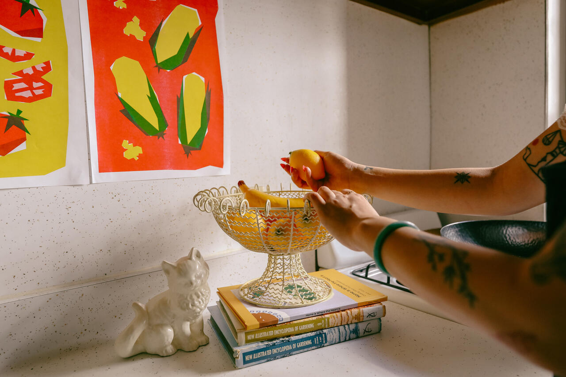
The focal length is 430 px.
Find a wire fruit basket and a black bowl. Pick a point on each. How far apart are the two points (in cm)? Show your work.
Wire fruit basket: pixel (272, 243), depth: about 73.7 cm
Black bowl: pixel (500, 235), depth: about 101.8 cm
Difference in the image plane: about 53.6 cm
Depth difference = 101.8 - 73.7 = 28.1 cm
Total distance = sqrt(difference in the image plane^2 + depth difference^2) = sqrt(53.6^2 + 28.1^2) = 60.5 cm
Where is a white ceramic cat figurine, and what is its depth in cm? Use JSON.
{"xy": [171, 312], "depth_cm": 72.2}
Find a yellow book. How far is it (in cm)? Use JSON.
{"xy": [274, 315], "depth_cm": 71.0}
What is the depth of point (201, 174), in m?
0.916
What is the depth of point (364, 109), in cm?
124.9
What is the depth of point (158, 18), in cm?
84.9
